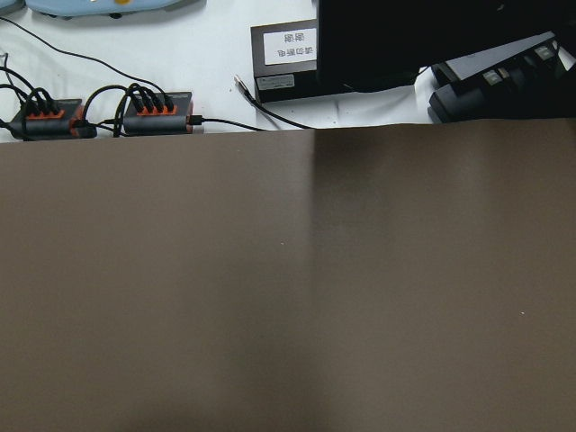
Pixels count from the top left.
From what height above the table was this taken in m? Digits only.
0.450

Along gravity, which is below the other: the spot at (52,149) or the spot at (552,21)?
spot at (52,149)

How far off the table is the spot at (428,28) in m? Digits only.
0.096

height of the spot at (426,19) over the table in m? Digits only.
0.111

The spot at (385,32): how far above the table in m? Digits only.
0.105

